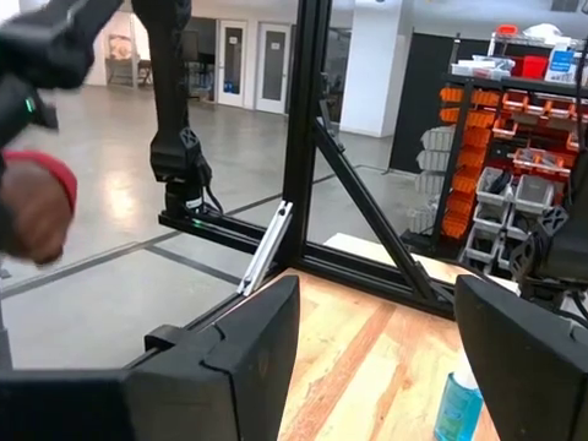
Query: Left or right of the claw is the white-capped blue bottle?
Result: Right.
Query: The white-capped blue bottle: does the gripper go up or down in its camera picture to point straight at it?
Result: Down.
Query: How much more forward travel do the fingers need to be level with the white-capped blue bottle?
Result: ~16.3 centimeters.
